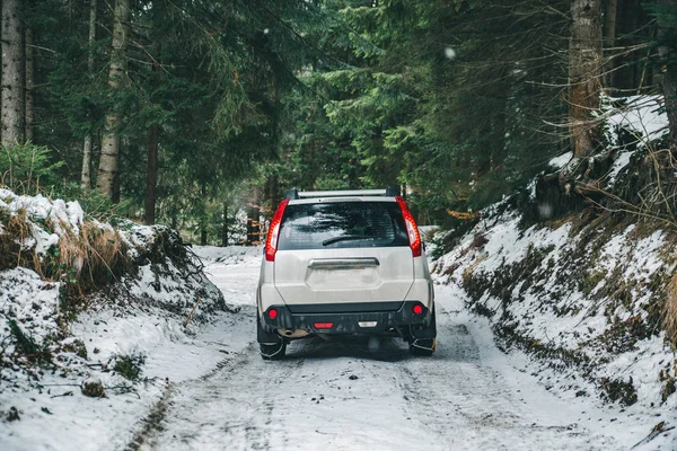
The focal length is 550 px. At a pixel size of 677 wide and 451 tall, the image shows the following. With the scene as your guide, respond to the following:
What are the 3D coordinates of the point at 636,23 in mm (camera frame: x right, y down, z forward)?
(8754, -5941, 16188)

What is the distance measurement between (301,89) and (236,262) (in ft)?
38.5

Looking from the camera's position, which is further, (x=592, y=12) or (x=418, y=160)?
(x=418, y=160)

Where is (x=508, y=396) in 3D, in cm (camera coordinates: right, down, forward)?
(158, 159, 513)

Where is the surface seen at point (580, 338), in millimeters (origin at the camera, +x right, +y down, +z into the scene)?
(2551, 1195, 5816)

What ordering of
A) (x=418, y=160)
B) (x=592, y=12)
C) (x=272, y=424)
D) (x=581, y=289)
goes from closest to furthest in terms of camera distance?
(x=272, y=424)
(x=581, y=289)
(x=592, y=12)
(x=418, y=160)

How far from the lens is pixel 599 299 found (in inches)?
243

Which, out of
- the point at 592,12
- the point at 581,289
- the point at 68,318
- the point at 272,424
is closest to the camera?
the point at 272,424

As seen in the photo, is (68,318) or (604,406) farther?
(68,318)

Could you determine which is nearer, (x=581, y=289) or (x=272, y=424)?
(x=272, y=424)

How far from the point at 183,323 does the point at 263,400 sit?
10.3ft

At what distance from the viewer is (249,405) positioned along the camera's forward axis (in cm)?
471

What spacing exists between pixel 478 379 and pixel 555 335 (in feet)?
4.13

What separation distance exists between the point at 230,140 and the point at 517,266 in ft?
23.6

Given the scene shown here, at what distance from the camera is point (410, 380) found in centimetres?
553

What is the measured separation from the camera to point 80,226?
21.3 feet

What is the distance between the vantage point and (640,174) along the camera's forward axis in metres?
6.89

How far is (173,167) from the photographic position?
648 inches

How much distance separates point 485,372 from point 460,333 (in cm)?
254

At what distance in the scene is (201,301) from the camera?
919 centimetres

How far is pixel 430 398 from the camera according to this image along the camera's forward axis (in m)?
4.96

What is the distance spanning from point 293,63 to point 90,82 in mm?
4671

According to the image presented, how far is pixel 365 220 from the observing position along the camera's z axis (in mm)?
6344
